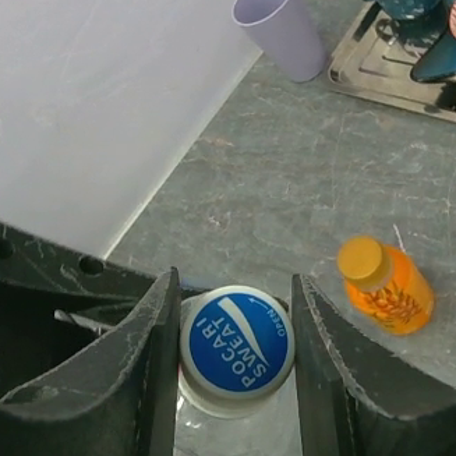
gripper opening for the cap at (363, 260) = 4 cm
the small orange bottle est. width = 6 cm
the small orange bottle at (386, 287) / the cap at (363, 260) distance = 3 cm
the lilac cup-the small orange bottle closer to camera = The small orange bottle
